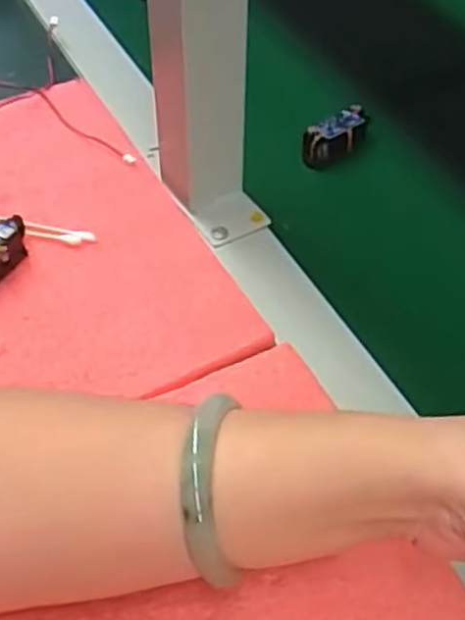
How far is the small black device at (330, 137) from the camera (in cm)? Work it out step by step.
Opposite edges: (301, 155), (369, 120)
Physical size ~ 5.1 cm
Size in the image = sqrt((369 - 301)**2 + (155 - 120)**2) = 76 px
Focal length ~ 750 px
Distance from the camera = focal length * physical size / size in the image = 750 * 5.1 / 76 = 50.3 cm
